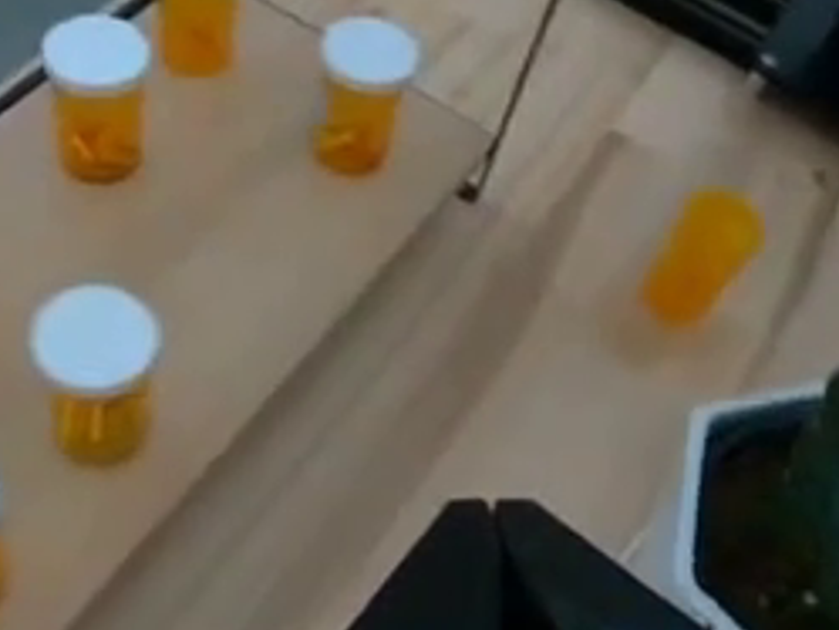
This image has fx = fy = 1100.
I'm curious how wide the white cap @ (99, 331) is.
~45mm
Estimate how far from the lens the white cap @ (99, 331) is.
~395mm
